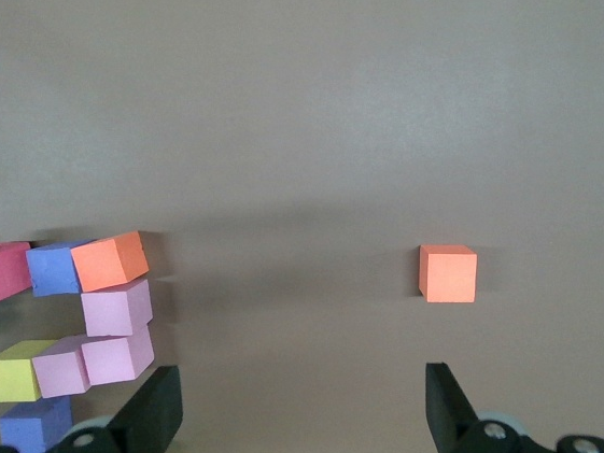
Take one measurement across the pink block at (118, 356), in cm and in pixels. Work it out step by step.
Real span ≈ 6.0 cm
Edge pixels: (114, 337), (124, 380)
Span in the image = √((124 - 114)² + (380 - 337)²) = 44 px
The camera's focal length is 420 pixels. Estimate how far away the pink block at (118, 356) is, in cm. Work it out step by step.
Depth = focal length × real span / span in the image = 420 × 6.0 / 44 = 57.3 cm
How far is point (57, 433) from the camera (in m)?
0.589
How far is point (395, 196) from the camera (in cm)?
56.0
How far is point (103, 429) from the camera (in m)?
0.108
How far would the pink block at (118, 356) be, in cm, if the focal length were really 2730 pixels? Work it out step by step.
Depth = focal length × real span / span in the image = 2730 × 6.0 / 44 = 372.3 cm
